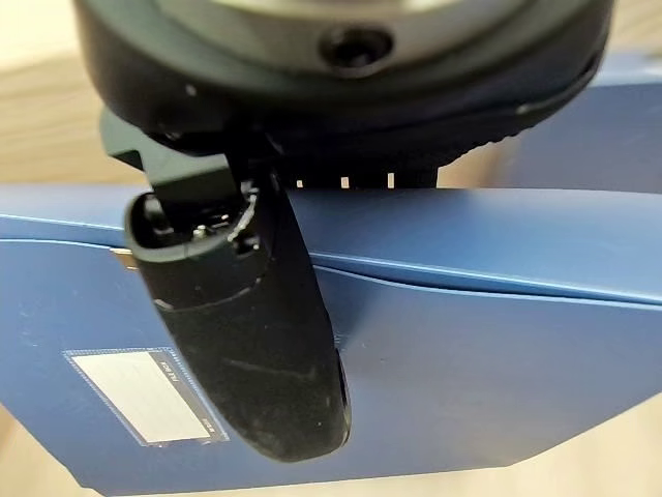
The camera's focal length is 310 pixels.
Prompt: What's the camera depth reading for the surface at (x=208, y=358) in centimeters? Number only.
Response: 6.6

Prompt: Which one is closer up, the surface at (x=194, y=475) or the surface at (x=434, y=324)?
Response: surface at (x=434, y=324)

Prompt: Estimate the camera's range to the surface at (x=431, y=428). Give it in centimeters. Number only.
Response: 14.3

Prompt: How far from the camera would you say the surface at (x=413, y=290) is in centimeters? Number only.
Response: 8.1

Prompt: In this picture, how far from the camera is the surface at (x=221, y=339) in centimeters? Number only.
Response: 6.4

